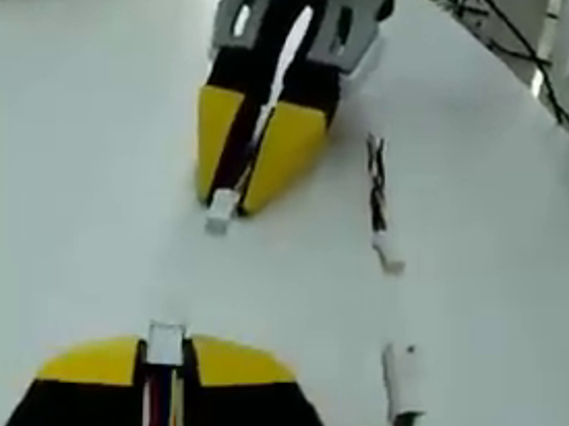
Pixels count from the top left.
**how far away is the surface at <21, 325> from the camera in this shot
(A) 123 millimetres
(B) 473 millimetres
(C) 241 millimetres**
(A)

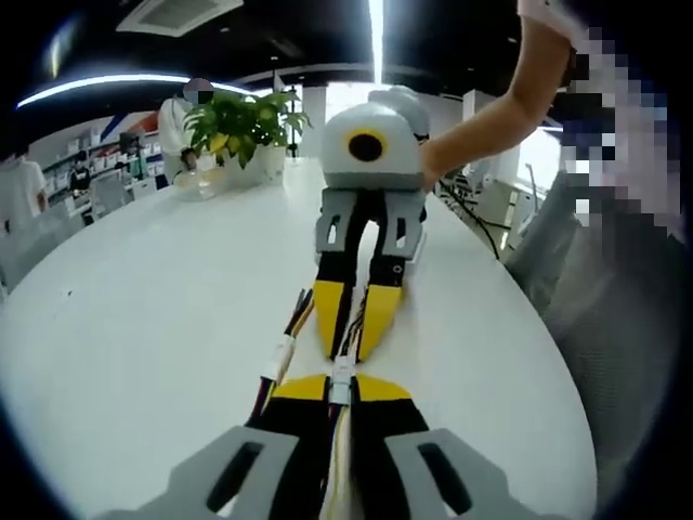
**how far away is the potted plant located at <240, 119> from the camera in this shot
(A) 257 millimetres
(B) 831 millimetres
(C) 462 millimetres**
(C)

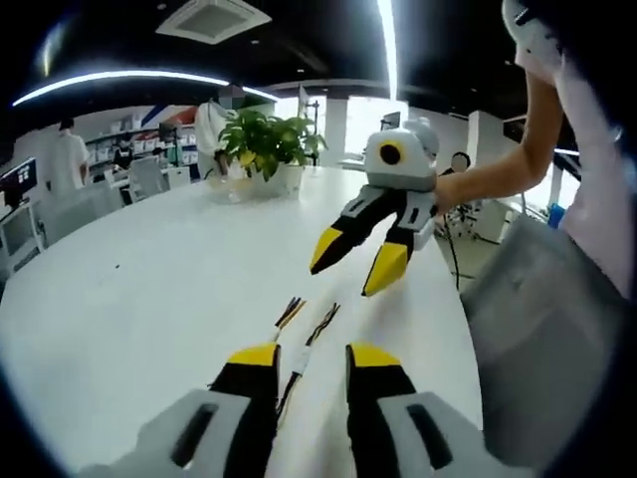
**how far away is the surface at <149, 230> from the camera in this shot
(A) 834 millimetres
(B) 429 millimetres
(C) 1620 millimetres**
(B)

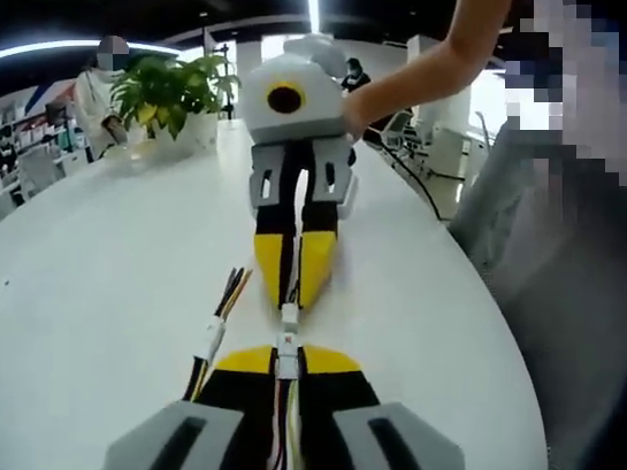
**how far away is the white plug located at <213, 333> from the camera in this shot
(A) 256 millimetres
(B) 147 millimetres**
(B)

